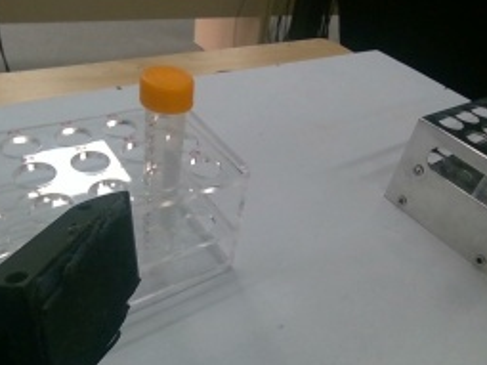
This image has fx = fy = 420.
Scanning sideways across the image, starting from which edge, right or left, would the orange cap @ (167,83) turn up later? right
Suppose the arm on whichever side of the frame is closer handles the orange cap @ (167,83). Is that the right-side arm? no
